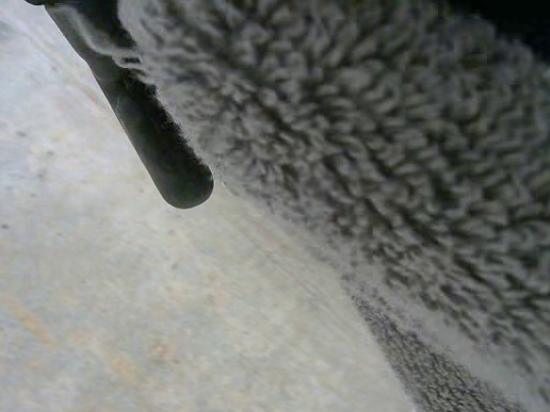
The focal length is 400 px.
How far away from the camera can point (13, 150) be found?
722mm

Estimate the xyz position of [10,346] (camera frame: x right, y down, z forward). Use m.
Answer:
(-0.417, 0.222, 0.647)

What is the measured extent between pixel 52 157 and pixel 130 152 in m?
0.134

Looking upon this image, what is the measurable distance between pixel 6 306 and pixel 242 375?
39.9cm

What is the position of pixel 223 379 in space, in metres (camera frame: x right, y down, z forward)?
(-0.086, 0.292, 0.674)

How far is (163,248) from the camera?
28.15 inches

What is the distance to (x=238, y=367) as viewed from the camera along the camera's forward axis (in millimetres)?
682

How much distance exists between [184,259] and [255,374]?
0.232 metres

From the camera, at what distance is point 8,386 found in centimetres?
63.3

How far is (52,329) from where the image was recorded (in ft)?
2.166

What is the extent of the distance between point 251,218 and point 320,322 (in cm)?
22.9

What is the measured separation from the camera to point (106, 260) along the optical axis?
697mm

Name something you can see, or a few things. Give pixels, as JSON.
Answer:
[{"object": "cloth", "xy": [393, 158]}]

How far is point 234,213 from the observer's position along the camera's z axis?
750mm

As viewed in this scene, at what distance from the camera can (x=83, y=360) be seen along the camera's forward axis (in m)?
0.655
